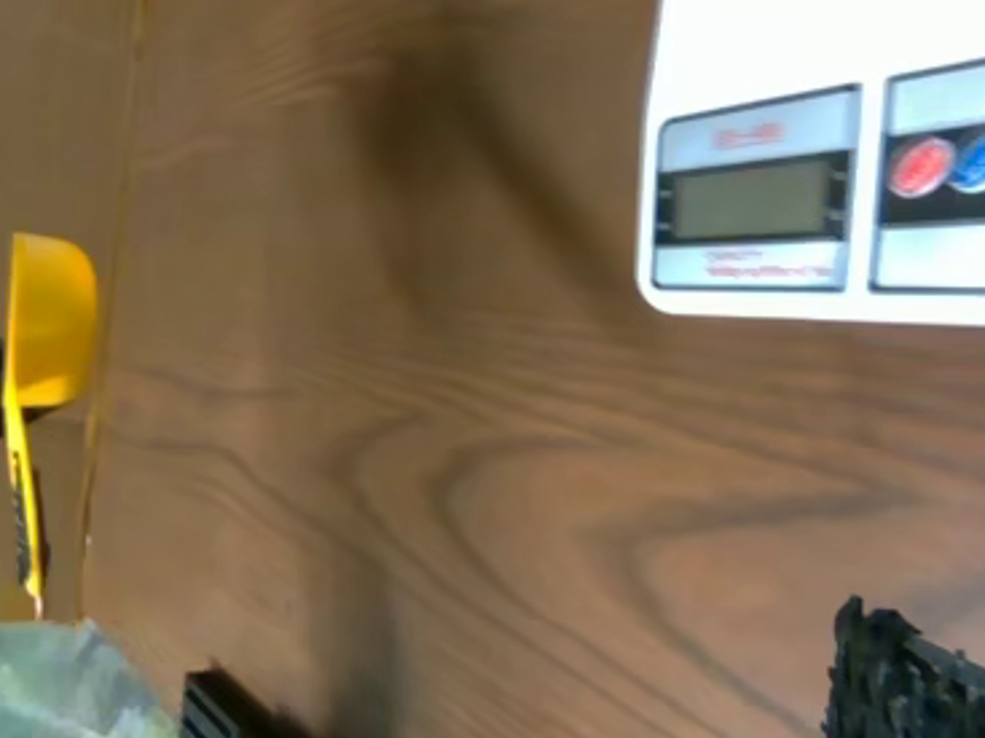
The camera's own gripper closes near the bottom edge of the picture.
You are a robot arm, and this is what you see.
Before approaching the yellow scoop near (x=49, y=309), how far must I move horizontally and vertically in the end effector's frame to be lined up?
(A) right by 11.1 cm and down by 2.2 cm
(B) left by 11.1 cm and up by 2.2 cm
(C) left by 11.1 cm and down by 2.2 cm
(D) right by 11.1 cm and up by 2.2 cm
(C)
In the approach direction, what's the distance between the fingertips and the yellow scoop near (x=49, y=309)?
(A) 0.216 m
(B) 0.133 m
(A)
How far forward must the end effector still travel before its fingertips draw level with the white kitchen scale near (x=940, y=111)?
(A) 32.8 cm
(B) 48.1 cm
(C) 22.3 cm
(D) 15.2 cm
(D)
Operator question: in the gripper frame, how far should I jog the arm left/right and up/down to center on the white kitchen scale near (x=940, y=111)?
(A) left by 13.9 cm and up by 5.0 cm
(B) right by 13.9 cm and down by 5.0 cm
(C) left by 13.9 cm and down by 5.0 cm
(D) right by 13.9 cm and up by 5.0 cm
(D)
